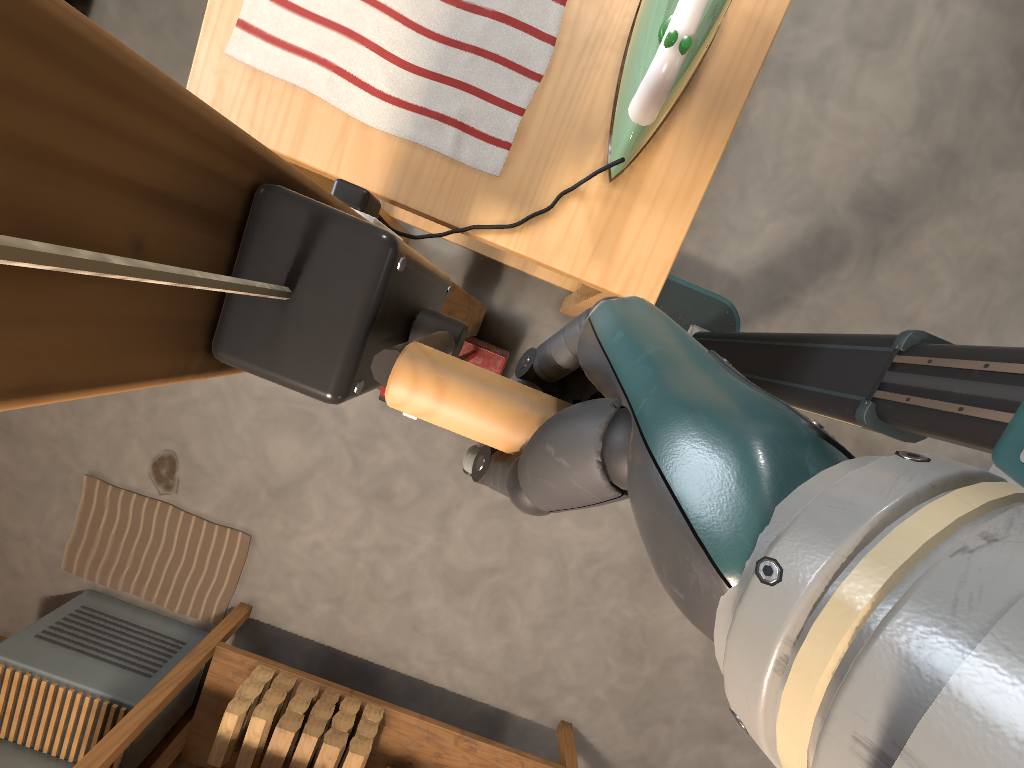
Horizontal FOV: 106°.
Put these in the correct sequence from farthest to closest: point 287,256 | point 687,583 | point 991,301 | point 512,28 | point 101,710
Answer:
point 991,301
point 101,710
point 512,28
point 287,256
point 687,583

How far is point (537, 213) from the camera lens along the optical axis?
0.564 metres

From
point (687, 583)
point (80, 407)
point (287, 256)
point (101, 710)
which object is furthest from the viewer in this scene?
point (80, 407)

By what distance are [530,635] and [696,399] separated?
1.875 metres

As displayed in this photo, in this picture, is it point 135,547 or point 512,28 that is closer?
point 512,28

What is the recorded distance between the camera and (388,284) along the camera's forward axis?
7.30 inches

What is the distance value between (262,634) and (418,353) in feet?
6.971

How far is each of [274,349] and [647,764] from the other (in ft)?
7.877

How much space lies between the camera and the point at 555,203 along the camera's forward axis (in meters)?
0.563

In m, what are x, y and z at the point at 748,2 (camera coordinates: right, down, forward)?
(0.325, -0.524, 0.527)

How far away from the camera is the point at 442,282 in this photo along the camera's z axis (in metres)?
0.290

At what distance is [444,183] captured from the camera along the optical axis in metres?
0.566

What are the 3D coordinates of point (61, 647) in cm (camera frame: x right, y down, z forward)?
(-164.0, 95.9, 139.7)

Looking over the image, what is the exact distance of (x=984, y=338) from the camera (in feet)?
4.669

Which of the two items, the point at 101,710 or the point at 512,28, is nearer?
the point at 512,28

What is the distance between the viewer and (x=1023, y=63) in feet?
4.243

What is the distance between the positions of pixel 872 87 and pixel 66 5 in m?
2.029

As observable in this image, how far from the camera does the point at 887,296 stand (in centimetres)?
140.7

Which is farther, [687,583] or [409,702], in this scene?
[409,702]

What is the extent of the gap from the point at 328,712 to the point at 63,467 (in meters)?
1.442

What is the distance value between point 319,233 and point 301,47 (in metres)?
0.588

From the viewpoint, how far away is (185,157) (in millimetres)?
140

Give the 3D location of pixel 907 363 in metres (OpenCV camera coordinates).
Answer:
(0.532, -0.028, 0.516)
